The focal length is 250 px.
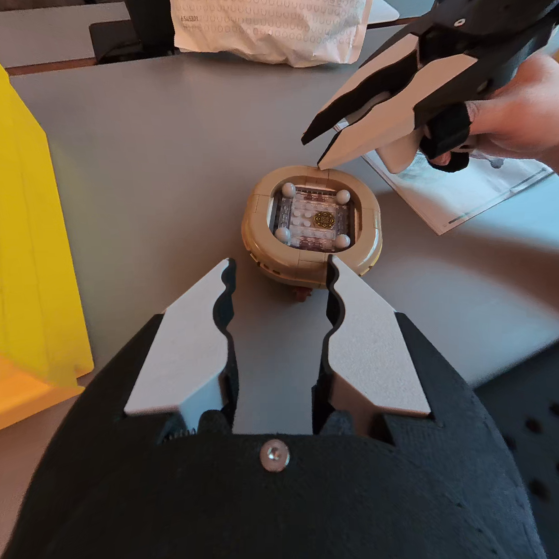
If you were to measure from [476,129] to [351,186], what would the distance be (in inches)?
3.71

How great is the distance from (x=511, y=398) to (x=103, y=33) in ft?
2.02

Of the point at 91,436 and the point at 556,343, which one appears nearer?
the point at 91,436

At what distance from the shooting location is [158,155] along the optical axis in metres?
0.26

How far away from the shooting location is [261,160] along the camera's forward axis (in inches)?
10.54

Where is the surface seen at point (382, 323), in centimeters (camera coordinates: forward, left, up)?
(8.7, -3.6, -1.5)

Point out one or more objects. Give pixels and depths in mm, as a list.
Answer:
- black perforated mat [539, 418]: 151 mm
- rounded tan lego model [312, 267]: 155 mm
- yellow bin [23, 241]: 144 mm
- white paper bag [268, 18]: 303 mm
- instruction booklet [452, 196]: 257 mm
- grey table [165, 164]: 259 mm

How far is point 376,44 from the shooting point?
0.39 metres

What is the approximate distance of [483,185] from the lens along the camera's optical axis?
26.6cm

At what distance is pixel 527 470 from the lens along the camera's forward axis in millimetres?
139

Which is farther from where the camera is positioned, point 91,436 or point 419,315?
point 419,315

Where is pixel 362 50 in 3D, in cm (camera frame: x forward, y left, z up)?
(37.9, -12.6, 34.5)

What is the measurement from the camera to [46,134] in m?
0.27

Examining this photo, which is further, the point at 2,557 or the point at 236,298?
the point at 236,298

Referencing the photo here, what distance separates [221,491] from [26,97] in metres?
0.45

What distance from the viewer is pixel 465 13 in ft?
0.52

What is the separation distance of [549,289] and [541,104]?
147 mm

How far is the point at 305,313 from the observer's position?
0.20m
